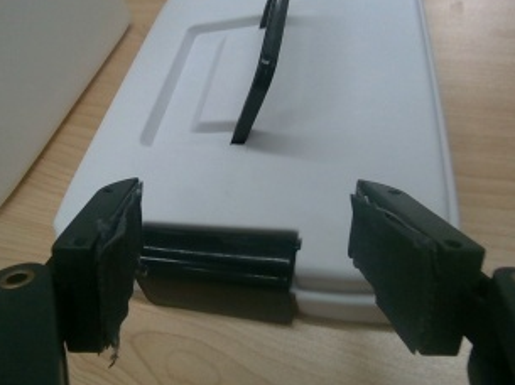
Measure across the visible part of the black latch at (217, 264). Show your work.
Physical size ≈ 3.5 cm
Edges: (214, 310), (220, 230)
Size in the image = √((220 - 214)² + (310 - 230)²) = 80 px
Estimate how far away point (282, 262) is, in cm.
13.5
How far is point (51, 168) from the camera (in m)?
0.249
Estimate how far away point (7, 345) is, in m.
0.052
